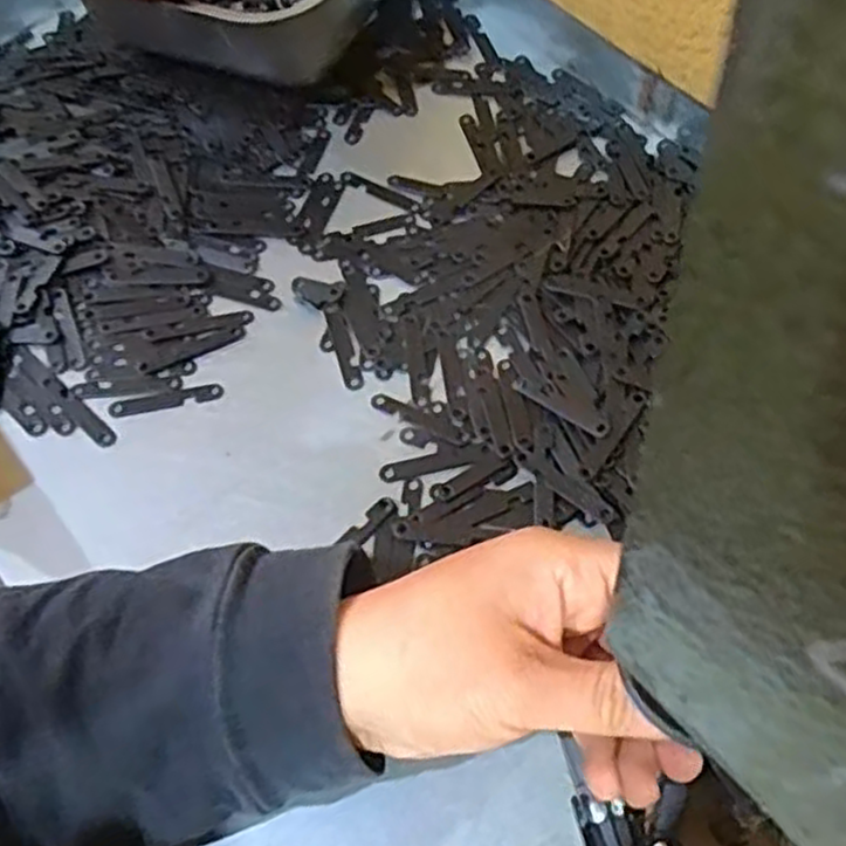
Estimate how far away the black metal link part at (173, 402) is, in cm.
40.9
